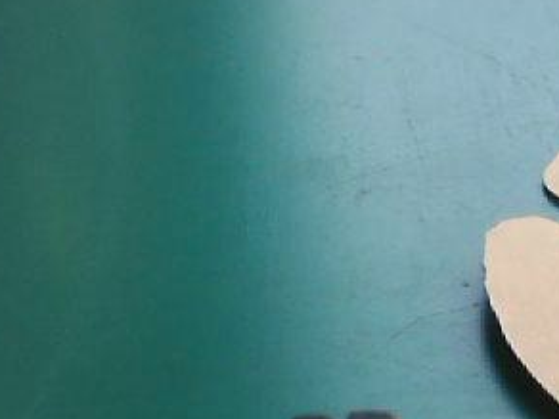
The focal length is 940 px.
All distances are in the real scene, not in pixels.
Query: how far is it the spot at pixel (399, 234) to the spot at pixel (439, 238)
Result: 1.8 cm.
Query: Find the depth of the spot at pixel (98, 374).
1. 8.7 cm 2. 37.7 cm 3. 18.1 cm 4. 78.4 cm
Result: 2.
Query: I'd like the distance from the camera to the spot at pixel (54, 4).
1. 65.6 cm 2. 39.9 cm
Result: 1.
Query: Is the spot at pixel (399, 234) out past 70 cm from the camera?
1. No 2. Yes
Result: 1.
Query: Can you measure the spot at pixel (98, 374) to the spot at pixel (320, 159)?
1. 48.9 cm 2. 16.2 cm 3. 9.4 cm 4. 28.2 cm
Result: 2.
